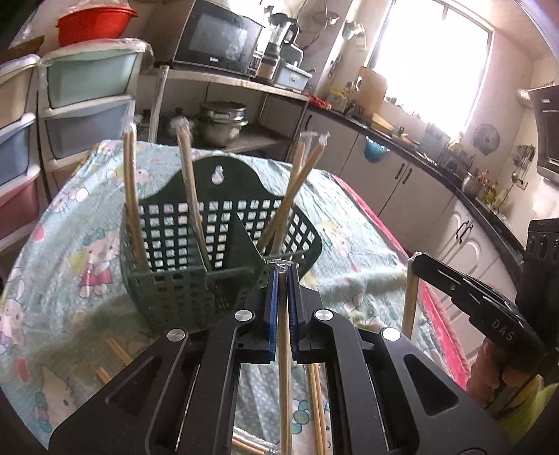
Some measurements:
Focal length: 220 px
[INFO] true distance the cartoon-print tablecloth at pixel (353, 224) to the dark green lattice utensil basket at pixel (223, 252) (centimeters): 35.6
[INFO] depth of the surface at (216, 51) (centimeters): 59.2
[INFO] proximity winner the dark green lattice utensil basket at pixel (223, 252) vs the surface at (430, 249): dark green lattice utensil basket at pixel (223, 252)
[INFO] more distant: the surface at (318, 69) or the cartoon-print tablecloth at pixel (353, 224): surface at (318, 69)
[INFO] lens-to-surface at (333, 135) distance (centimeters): 142.3
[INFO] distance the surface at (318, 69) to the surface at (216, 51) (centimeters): 123.5
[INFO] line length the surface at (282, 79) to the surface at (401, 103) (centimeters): 121.8
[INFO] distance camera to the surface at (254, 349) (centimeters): 6.5
